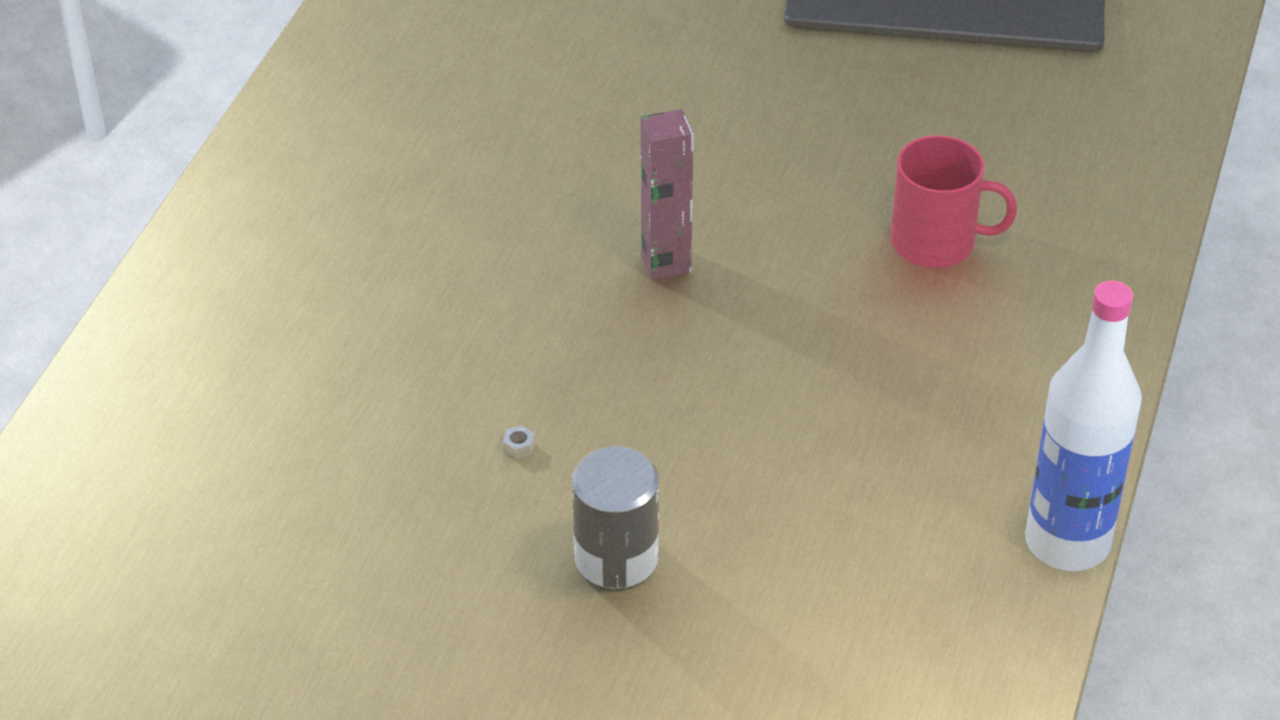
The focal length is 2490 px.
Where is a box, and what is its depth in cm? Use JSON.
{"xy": [666, 193], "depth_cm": 235.5}
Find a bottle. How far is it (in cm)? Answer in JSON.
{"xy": [1086, 442], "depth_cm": 205.8}
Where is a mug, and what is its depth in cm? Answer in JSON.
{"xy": [941, 201], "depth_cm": 238.1}
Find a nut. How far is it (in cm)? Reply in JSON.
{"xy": [518, 436], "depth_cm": 228.0}
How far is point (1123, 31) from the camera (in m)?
2.70
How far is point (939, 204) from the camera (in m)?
2.38
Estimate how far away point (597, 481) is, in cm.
210.3
